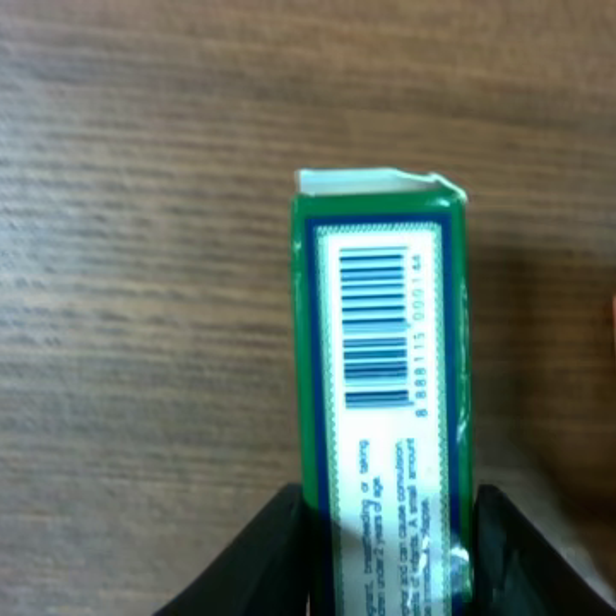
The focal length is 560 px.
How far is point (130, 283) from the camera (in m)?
0.109
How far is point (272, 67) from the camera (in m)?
0.110
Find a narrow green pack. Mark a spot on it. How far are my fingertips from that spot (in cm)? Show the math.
Where the fingertips would meet: pixel (390, 510), depth ≈ 9.5 cm
Narrow green pack: pixel (380, 216), depth ≈ 7.5 cm
Forward = object depth - fingertip depth = 7.5 - 9.5 = -2.0 cm
Right of the fingertips ≈ -0.1 cm
Down from the fingertips ≈ -4.7 cm
Total distance = sqrt(forward^2 + right^2 + down^2) = sqrt((-2.0)^2 + (-0.1)^2 + (-4.7)^2) = 5.1 cm
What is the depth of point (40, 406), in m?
0.108
